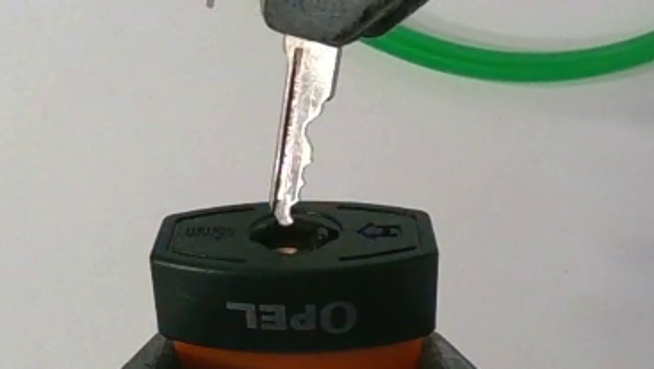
Work out how far the spot at (544, 344) is from the camera's viewpoint. Use centimetres.
Answer:
31.7cm or so.
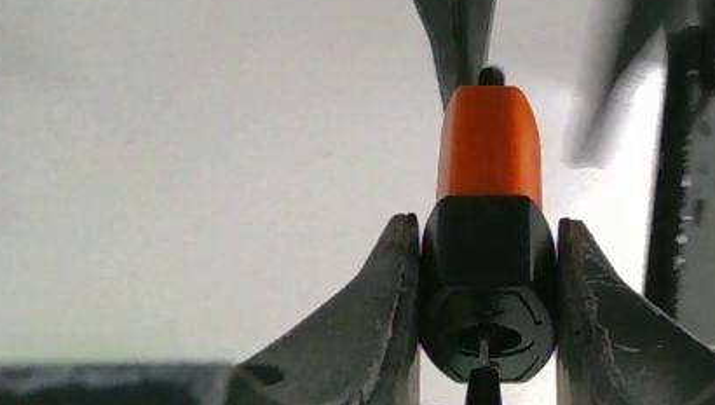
Work out how far the spot at (149, 281) is from the camera's viewpoint. Use centimetres.
Answer:
27.8cm or so.
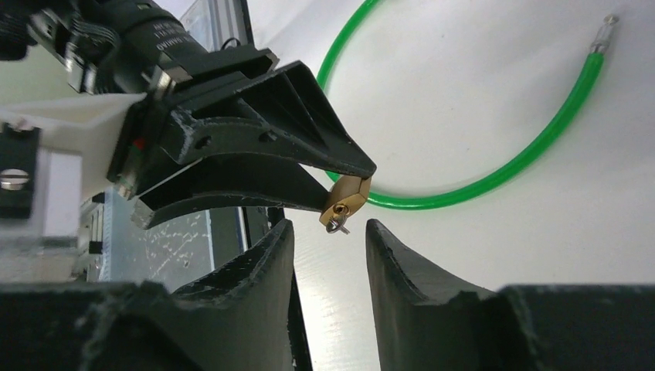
Work out how far the spot at (521, 137) is from the camera's viewpoint. Use centimetres.
Answer:
27.9cm or so.
